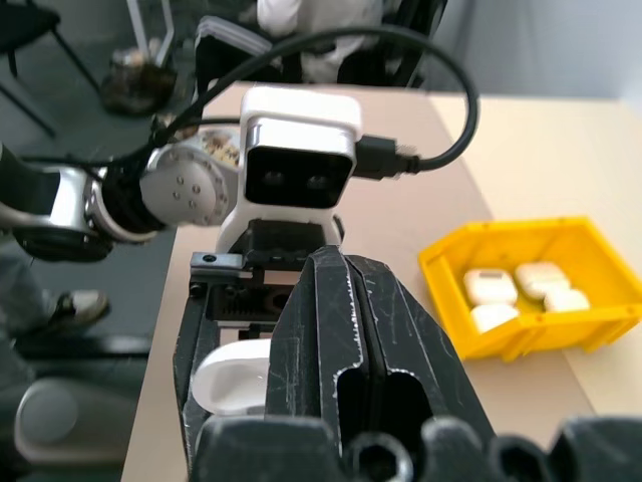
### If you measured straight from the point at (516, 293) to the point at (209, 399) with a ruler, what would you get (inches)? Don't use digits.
Fourteen inches.

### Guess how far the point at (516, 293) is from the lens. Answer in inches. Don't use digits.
Fifteen inches.

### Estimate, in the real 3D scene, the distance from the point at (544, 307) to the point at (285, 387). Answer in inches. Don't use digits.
Sixteen inches.

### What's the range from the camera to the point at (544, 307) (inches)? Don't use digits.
Fifteen inches.

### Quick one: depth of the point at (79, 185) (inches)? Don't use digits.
Twelve inches.

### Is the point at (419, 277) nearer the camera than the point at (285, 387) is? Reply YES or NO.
NO.

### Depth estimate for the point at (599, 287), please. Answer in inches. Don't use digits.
Fifteen inches.

